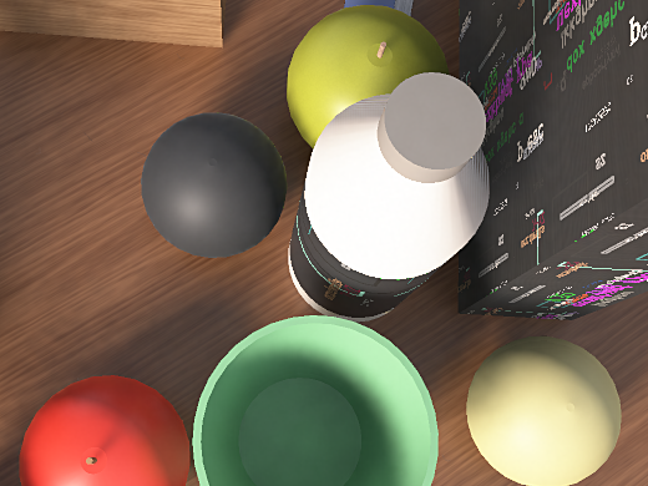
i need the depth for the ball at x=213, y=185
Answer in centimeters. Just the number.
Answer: 35.9
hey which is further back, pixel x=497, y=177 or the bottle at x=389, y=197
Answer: pixel x=497, y=177
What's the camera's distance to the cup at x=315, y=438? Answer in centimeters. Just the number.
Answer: 39.9
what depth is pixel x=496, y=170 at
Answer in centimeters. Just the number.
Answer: 37.2
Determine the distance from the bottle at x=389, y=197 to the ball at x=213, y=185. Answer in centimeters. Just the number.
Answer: 11.2
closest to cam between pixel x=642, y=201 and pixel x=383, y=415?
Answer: pixel x=642, y=201
